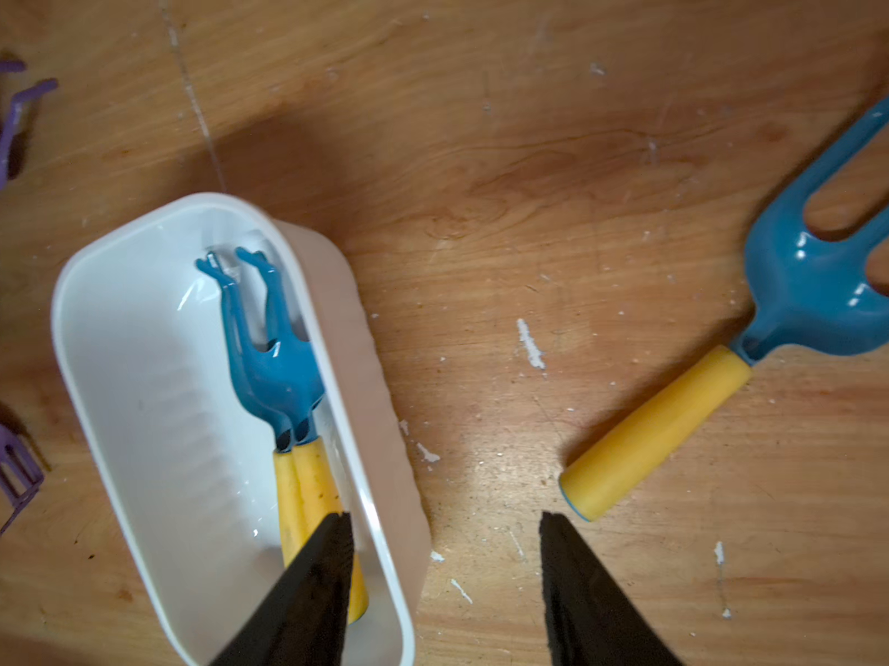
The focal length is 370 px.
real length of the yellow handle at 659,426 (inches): 4
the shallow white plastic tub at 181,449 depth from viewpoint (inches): 10
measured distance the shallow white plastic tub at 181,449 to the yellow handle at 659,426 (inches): 11
